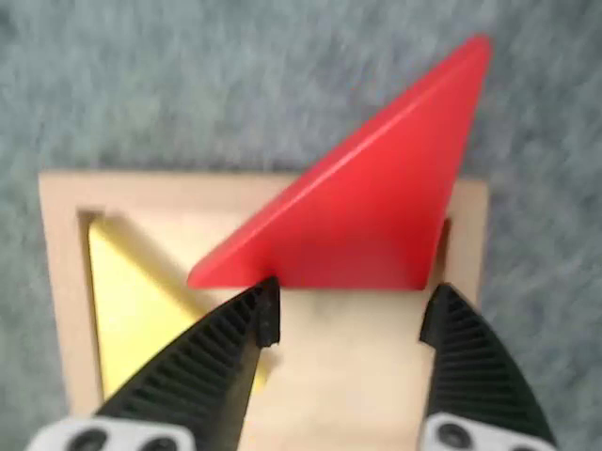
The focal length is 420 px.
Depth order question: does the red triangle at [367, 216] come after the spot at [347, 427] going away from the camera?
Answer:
no
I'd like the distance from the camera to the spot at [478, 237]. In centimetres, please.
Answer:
approx. 12.1 centimetres
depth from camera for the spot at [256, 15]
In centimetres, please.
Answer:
approx. 11.5 centimetres
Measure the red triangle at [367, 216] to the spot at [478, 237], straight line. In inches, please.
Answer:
approx. 1.3 inches
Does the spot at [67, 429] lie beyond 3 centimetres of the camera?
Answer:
yes
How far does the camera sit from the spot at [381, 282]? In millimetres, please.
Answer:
approx. 124 millimetres
